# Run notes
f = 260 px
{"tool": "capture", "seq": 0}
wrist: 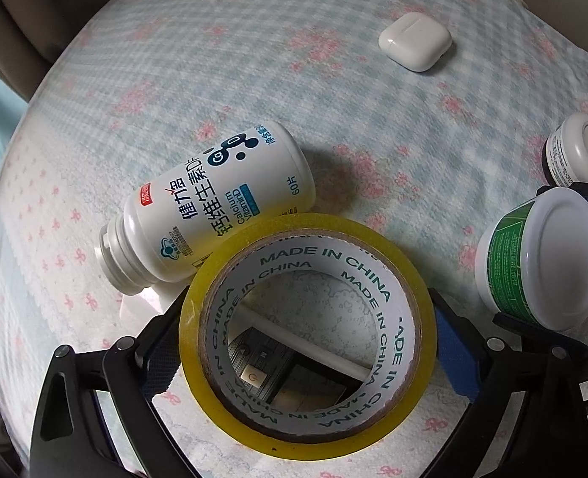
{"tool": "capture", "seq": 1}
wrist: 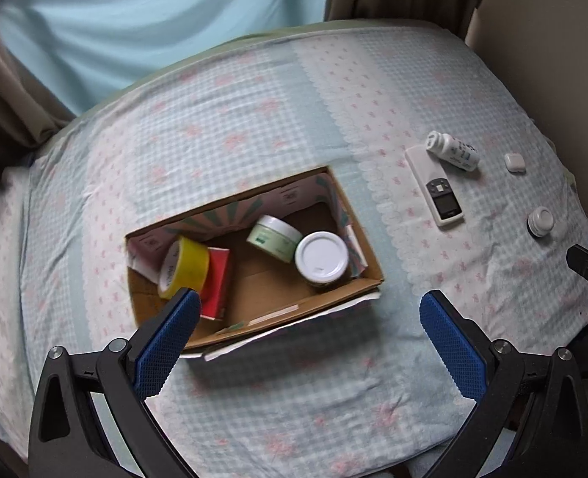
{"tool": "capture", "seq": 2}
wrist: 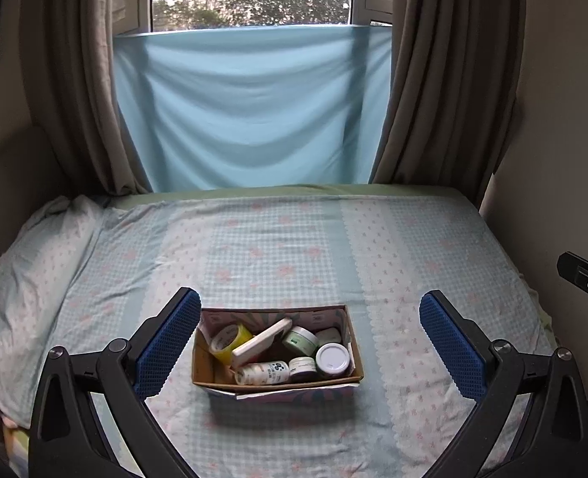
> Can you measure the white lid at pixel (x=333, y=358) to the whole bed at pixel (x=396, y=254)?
Looks like 44.8 cm.
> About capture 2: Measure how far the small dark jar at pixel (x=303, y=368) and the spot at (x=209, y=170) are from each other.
It's about 92.8 cm.
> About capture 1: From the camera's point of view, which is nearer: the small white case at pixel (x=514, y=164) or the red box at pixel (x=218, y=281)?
That would be the red box.
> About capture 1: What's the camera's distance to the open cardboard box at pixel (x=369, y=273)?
31.6 cm.
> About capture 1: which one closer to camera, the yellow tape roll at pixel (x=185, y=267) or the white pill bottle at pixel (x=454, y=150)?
The yellow tape roll is in front.
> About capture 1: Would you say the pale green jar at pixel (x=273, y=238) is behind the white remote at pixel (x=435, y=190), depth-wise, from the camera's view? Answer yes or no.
No.
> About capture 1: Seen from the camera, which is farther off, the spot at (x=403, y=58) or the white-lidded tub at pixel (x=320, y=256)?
Looks like the spot at (x=403, y=58).
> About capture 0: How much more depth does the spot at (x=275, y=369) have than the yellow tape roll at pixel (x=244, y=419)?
6.0 cm farther.
